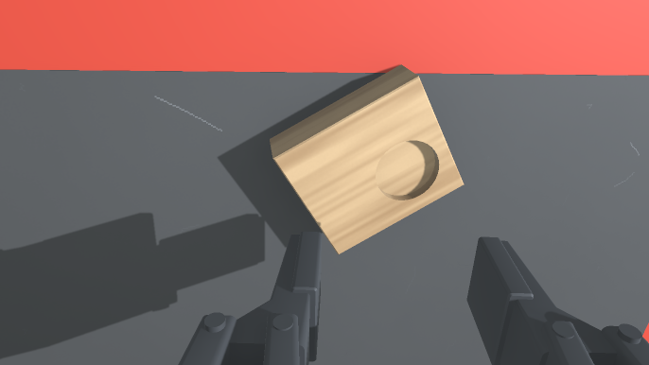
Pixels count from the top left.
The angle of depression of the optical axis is 60°.
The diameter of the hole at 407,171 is 0.03 m.
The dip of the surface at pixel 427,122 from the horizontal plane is 0°.
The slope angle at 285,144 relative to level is 90°.
